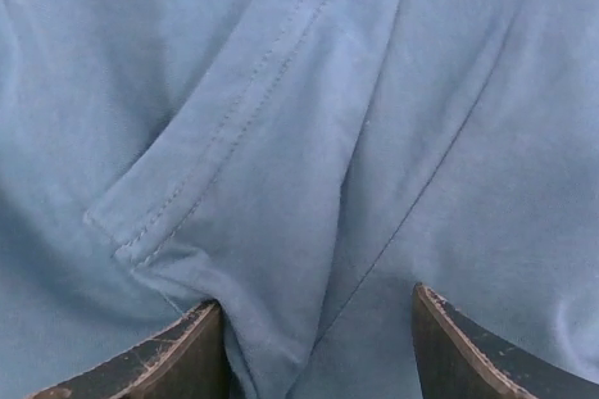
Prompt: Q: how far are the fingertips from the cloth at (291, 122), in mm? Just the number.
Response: 52

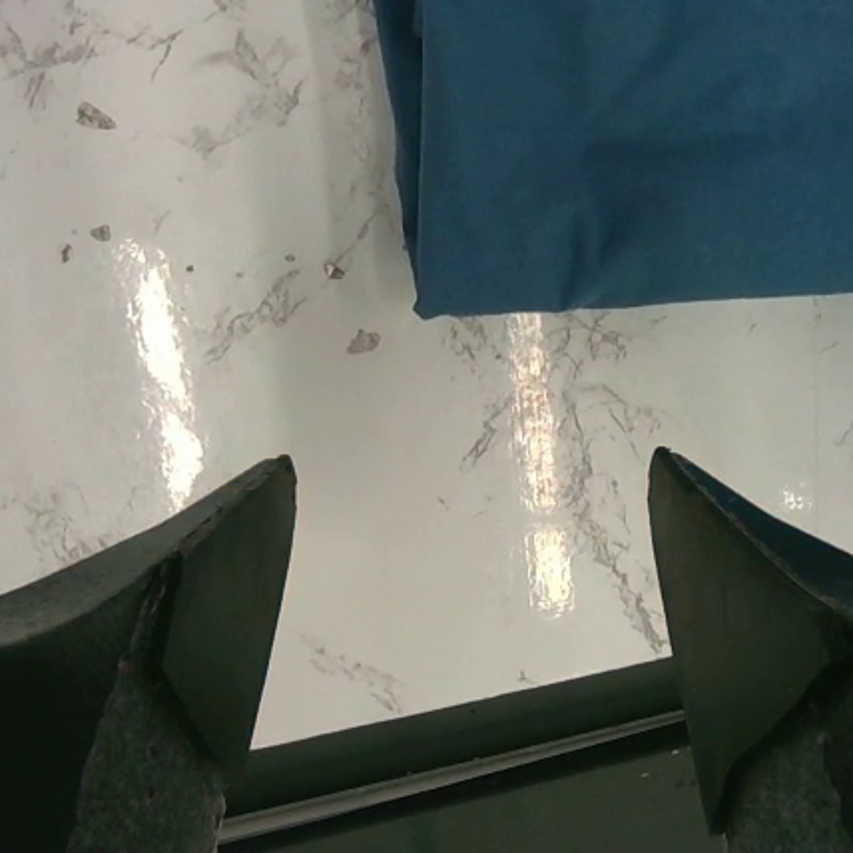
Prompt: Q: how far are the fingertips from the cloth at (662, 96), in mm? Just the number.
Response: 149

